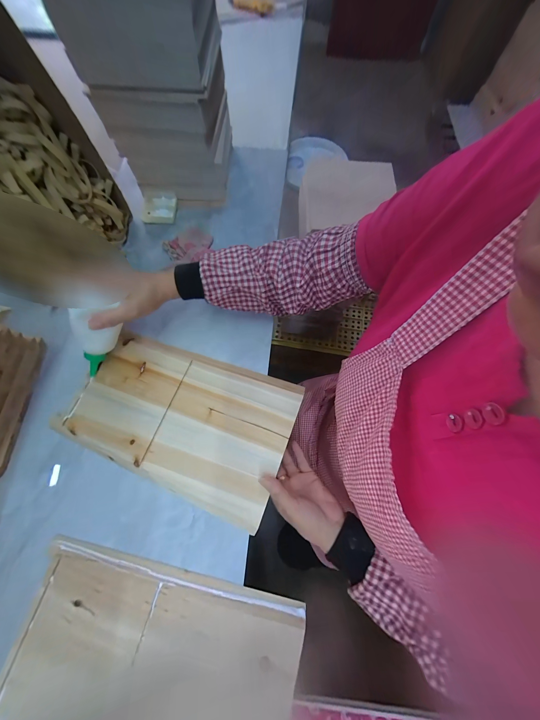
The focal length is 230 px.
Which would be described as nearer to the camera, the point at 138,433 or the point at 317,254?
the point at 317,254

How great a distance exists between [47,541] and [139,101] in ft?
2.29

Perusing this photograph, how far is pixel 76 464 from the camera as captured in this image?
378mm

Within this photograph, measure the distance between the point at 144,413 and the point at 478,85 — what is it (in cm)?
262.7

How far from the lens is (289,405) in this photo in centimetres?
38.5

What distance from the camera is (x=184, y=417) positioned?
380 mm

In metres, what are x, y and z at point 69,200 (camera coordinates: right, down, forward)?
(-0.343, -0.274, 0.400)

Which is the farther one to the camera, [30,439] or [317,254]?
[30,439]

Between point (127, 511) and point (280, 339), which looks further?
point (280, 339)

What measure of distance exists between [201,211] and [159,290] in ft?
0.92

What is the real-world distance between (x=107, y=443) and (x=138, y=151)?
54.2 cm

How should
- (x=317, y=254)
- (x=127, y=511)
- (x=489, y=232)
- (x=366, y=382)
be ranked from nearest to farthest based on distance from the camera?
(x=489, y=232) → (x=366, y=382) → (x=317, y=254) → (x=127, y=511)

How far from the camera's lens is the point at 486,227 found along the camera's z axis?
6.22 inches

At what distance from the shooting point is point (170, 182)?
0.50 meters

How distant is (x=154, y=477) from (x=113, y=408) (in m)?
0.13

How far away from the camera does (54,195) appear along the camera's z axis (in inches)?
15.38

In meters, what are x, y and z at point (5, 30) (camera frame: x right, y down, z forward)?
(-0.316, -0.393, 0.278)

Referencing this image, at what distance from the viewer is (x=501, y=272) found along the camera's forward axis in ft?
0.50

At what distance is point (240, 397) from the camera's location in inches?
15.30

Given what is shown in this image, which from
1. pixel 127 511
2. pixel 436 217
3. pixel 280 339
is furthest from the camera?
pixel 280 339

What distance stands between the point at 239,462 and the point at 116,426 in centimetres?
20.8

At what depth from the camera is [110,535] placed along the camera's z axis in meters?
0.35

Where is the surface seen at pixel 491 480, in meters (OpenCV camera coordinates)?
(0.136, 0.074, 0.143)
